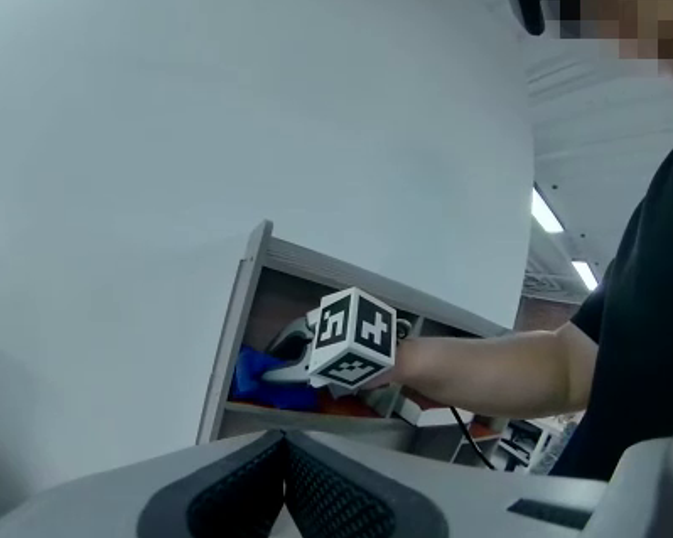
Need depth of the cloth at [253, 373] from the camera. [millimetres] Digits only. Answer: 329
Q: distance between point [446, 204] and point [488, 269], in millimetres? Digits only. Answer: 271
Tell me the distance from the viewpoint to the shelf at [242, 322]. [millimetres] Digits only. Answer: 320
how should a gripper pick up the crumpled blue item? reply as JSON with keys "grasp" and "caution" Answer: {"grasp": "pinch a raised fold and lift it slowly", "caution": "wait until the person's hand is clear, and avoid hitting the sides of the compartment"}
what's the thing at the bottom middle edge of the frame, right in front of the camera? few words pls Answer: dark textured gripper fingers
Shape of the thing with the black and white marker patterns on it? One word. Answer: Cube
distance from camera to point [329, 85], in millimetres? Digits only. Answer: 530
